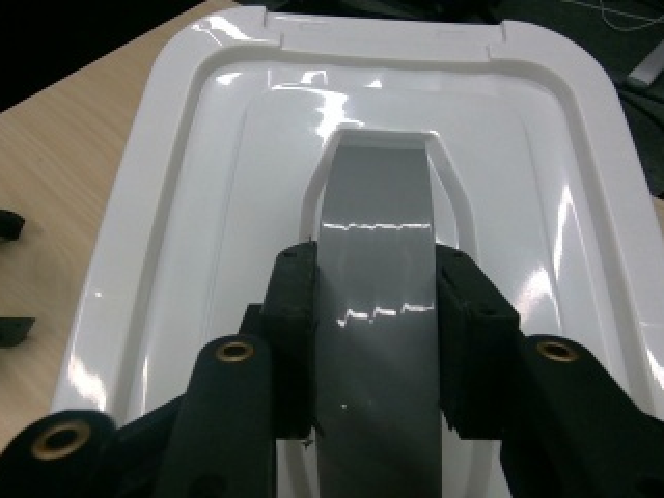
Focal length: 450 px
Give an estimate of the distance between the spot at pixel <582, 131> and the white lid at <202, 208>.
14.0 cm
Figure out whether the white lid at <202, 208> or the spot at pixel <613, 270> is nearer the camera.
the spot at pixel <613, 270>
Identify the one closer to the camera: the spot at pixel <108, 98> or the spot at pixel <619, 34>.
the spot at pixel <108, 98>
